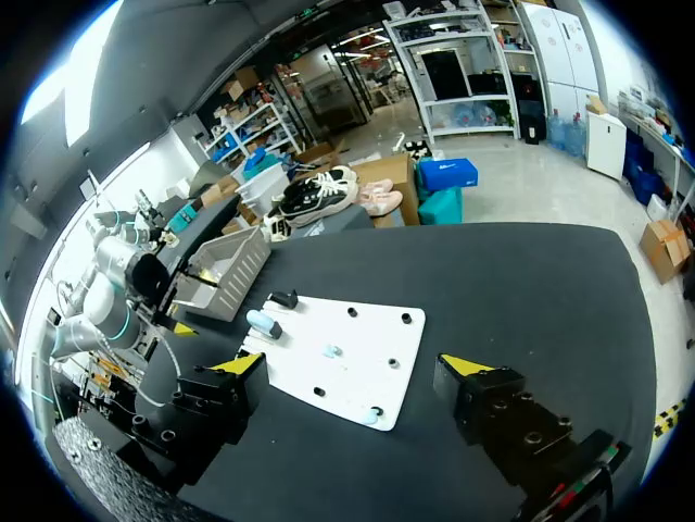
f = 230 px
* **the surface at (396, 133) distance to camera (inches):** 124.0
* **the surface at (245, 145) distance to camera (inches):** 133.5
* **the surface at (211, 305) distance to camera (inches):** 15.7
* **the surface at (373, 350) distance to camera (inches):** 10.9
